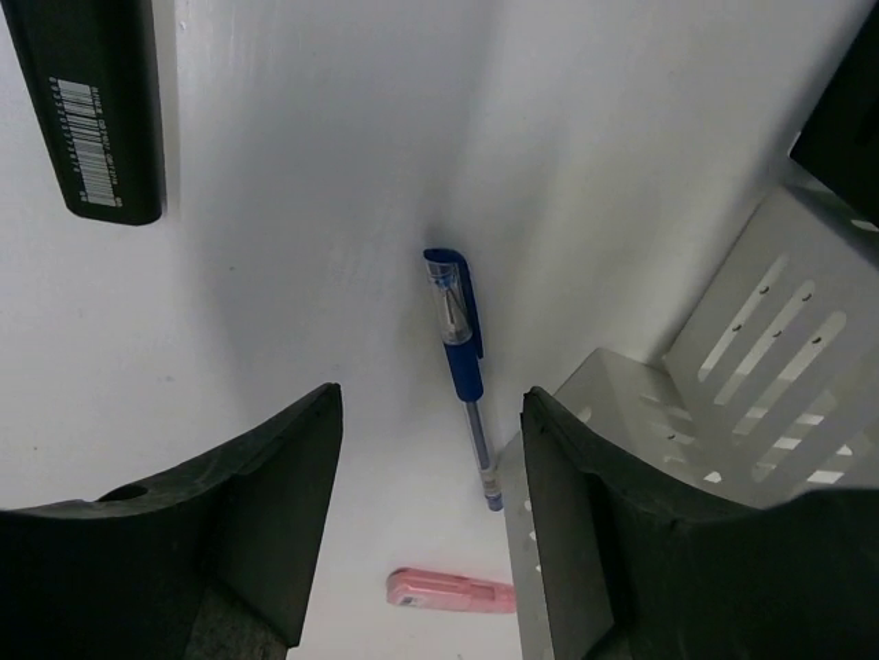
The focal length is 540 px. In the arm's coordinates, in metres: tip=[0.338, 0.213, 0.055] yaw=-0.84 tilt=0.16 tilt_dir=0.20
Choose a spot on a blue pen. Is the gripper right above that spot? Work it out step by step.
Blue pen: pixel (447, 267)
Spot straight below the gripper: (424, 301)
Offset right in the picture ≈ 0.008 m
Offset up in the picture ≈ 0.017 m
Picture right, in the arm's axes = (cos(yaw), sin(yaw)) = (cos(-0.84), sin(-0.84)) = (0.667, -0.745)
Picture up, in the arm's axes = (-sin(yaw), cos(yaw)) = (0.745, 0.667)
Move = offset right · picture right + offset up · picture up = 0.008 · (0.667, -0.745) + 0.017 · (0.745, 0.667) = (0.018, 0.005) m
New position = tip + move = (0.338, 0.213) + (0.018, 0.005) = (0.356, 0.218) m
Length of the move = √(0.018² + 0.005²) = 0.019 m
Lined up (within 0.02 m)? 0.019 < 0.02, so yes
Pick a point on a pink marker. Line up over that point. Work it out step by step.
Pink marker: pixel (414, 587)
Spot straight below the gripper: (424, 301)
Offset right in the picture ≈ -0.012 m
Offset up in the picture ≈ -0.201 m
Picture right, in the arm's axes = (cos(yaw), sin(yaw)) = (cos(-0.84), sin(-0.84)) = (0.667, -0.745)
Picture up, in the arm's axes = (-sin(yaw), cos(yaw)) = (0.745, 0.667)
Move = offset right · picture right + offset up · picture up = -0.012 · (0.667, -0.745) + (-0.201) · (0.745, 0.667) = (-0.158, -0.125) m
New position = tip + move = (0.338, 0.213) + (-0.158, -0.125) = (0.180, 0.088) m
Length of the move = √((-0.158)² + (-0.125)²) = 0.201 m
Lined up to begin with (within 0.02 m)? 0.201 ≥ 0.02, so no
